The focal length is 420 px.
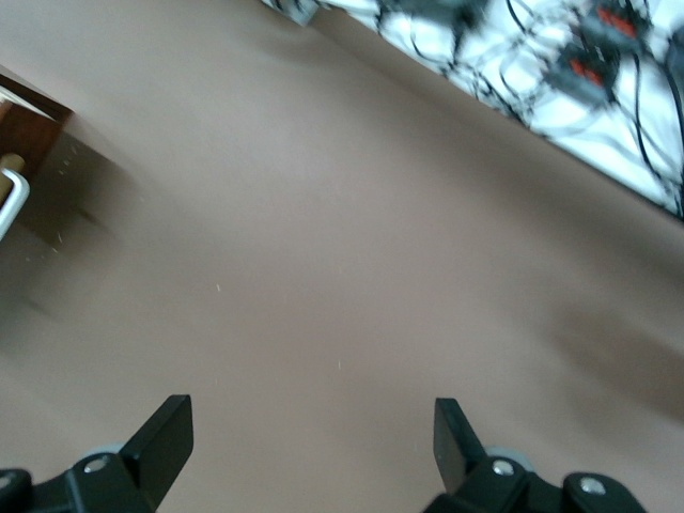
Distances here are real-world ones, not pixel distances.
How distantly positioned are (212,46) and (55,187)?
34.1cm

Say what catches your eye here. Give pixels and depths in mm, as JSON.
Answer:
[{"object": "white handle", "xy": [10, 202], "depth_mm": 507}, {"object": "wooden box", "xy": [26, 129], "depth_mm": 549}]

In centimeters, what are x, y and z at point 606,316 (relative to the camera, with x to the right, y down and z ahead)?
(38.3, 8.6, 60.1)

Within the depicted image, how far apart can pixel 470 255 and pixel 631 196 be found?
248 millimetres

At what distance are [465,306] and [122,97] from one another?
630 mm

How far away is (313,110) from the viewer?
0.635 metres

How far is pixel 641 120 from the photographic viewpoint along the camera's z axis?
1.757 feet

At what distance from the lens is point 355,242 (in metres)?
0.629

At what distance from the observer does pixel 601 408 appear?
1.969ft

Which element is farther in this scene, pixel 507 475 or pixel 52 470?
pixel 52 470

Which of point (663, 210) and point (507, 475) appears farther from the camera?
point (663, 210)

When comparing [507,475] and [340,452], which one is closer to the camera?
[507,475]

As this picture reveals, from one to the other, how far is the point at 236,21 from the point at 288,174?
25.7cm

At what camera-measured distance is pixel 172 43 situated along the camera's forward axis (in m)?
0.652

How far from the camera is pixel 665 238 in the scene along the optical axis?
0.595m

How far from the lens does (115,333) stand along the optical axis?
65.5cm

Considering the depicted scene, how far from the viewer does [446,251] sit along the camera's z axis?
2.029ft

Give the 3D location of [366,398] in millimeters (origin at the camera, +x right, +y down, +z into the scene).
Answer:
(32, 212, 625)
